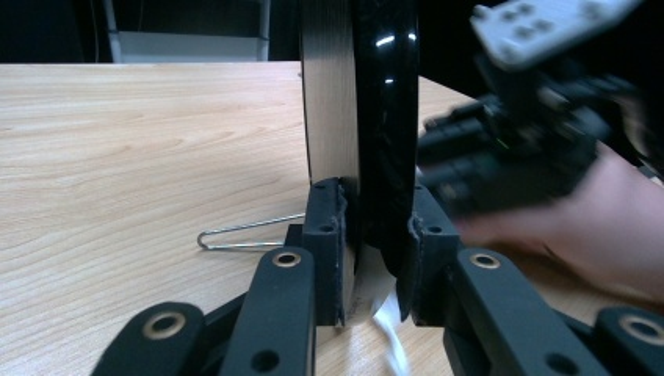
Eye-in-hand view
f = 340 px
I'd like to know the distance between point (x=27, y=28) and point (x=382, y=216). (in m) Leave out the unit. 1.668
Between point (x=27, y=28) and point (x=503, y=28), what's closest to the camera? point (x=503, y=28)
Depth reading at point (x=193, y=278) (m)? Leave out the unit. 0.188
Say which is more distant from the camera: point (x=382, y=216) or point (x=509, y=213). point (x=509, y=213)
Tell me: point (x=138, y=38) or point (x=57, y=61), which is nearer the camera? point (x=57, y=61)
